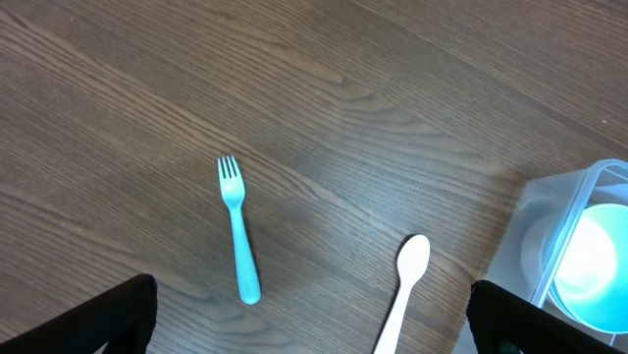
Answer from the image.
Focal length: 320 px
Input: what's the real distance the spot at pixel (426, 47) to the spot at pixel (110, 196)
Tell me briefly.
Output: 15.6 in
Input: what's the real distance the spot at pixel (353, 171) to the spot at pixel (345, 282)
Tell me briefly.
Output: 4.8 in
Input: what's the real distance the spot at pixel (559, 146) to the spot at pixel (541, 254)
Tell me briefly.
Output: 5.8 in
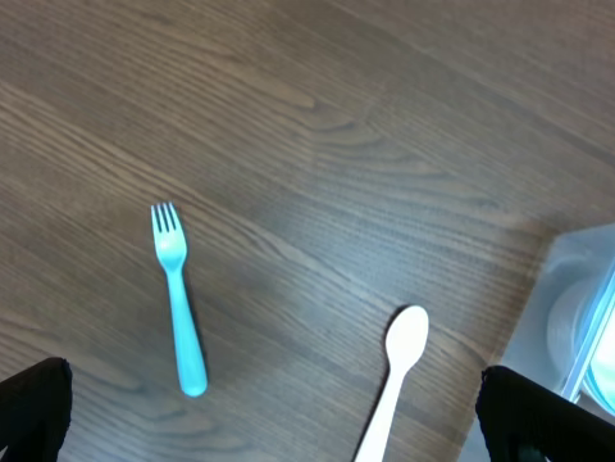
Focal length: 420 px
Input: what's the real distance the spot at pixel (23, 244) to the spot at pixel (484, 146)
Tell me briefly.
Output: 16.1 in
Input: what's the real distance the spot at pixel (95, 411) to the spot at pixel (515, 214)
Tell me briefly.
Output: 15.6 in
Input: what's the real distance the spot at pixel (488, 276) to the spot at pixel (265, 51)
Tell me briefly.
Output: 11.0 in
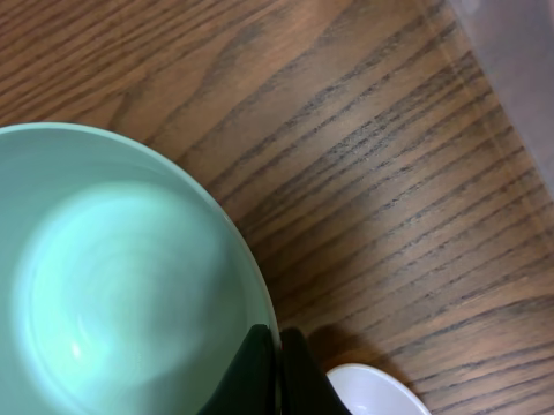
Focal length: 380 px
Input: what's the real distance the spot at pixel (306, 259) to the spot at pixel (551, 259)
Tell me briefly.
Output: 3.1 in
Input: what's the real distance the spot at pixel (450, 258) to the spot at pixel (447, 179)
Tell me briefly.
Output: 1.0 in
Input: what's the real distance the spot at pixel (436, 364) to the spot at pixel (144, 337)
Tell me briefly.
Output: 4.1 in
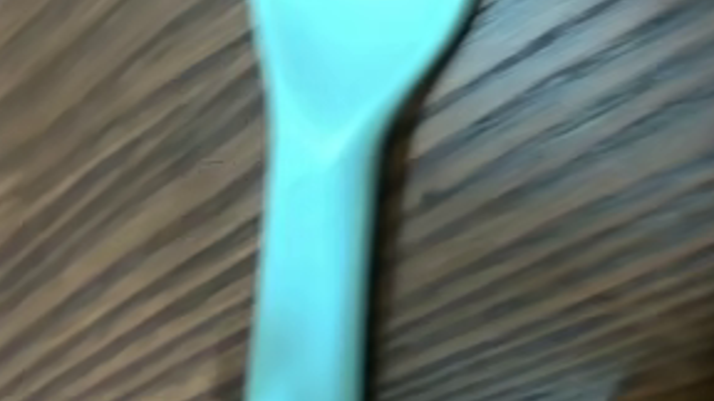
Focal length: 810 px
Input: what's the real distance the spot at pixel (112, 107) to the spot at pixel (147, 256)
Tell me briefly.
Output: 0.8 in
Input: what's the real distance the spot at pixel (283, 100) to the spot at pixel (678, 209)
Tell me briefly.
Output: 1.8 in
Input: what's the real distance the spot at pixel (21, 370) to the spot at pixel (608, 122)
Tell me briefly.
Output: 4.0 in
